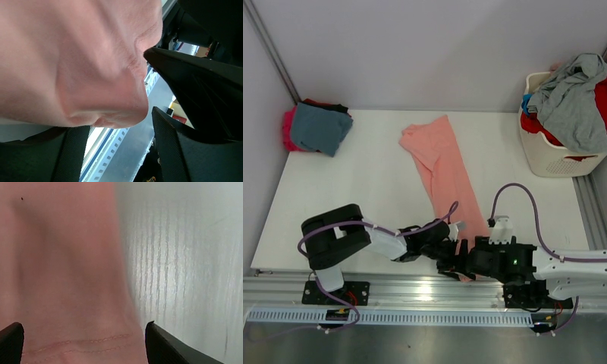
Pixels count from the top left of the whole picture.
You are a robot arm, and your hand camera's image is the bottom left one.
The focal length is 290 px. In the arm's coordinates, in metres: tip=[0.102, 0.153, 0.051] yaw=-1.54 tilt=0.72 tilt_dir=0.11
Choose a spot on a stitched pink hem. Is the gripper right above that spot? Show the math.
Stitched pink hem: at (77, 349)
Spot straight below the gripper: (90, 311)
Offset right in the picture ≈ -0.010 m
Offset up in the picture ≈ -0.027 m
Picture right, in the arm's axes = (cos(yaw), sin(yaw)) = (cos(-1.54), sin(-1.54)) = (0.031, -1.000)
Picture up, in the arm's axes = (-sin(yaw), cos(yaw)) = (1.000, 0.031)
Move = offset right × picture right + offset up × picture up = -0.010 × (0.031, -1.000) + (-0.027) × (1.000, 0.031) = (-0.027, 0.009) m
New position = tip + move = (0.102, 0.153) + (-0.027, 0.009) = (0.075, 0.162) m
Length of the move = √((-0.027)² + 0.009²) = 0.028 m
Lined up (within 0.02 m)? 0.028 ≥ 0.02, so no
